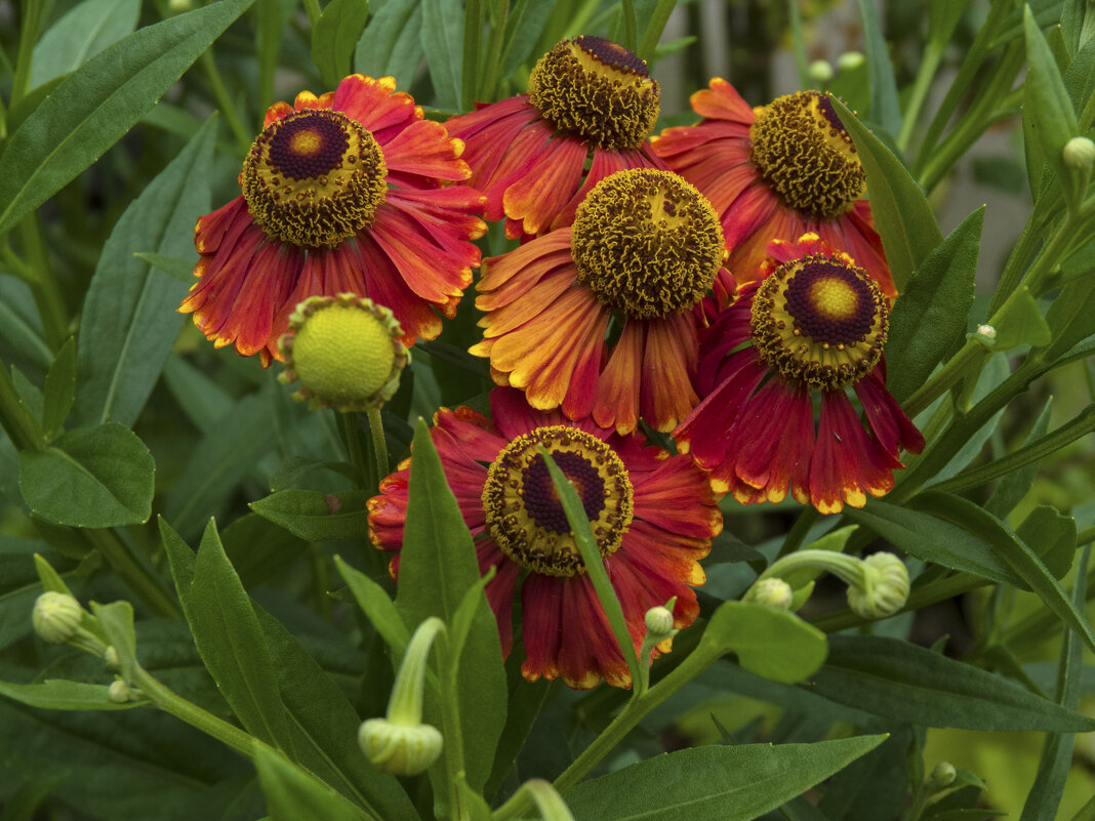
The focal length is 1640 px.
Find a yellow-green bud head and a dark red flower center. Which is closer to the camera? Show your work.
Yellow-green bud head: pixel (342, 353), depth ≈ 22.0 cm
Dark red flower center: pixel (542, 505), depth ≈ 25.1 cm
Comparison: 22.0 < 25.1
Closer: yellow-green bud head
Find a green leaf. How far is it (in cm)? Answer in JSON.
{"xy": [441, 597], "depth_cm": 22.6}
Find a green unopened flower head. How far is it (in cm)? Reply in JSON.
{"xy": [405, 713], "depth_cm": 20.0}
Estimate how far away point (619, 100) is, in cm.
28.3
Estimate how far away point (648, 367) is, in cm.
26.6
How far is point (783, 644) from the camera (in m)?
0.204
